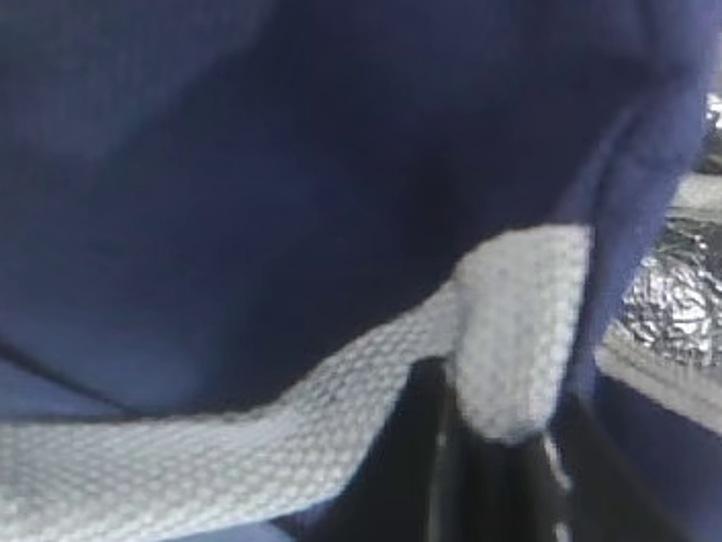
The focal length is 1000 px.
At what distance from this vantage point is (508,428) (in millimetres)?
99

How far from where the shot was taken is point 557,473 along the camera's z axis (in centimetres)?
9.0

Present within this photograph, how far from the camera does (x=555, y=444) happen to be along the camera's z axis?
9.5cm

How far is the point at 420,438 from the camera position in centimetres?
9.7

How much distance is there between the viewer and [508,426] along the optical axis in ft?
0.33
